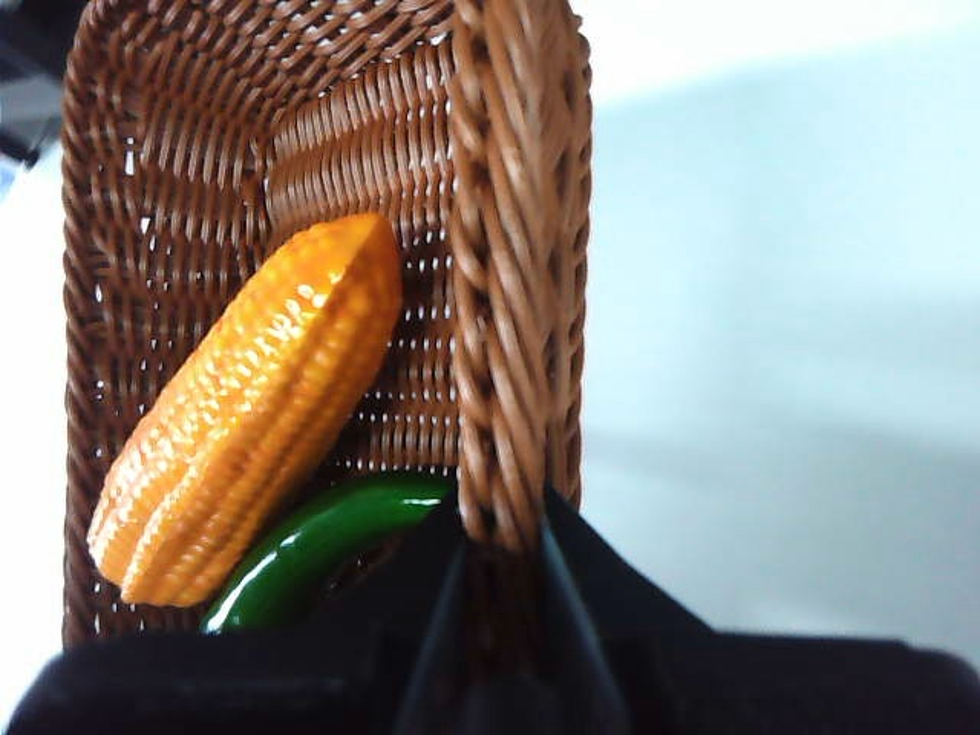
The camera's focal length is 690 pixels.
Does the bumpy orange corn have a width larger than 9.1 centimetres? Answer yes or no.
no
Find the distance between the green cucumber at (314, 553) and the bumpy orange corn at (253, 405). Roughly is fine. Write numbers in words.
four centimetres
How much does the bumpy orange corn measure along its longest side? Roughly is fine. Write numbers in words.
thirteen centimetres
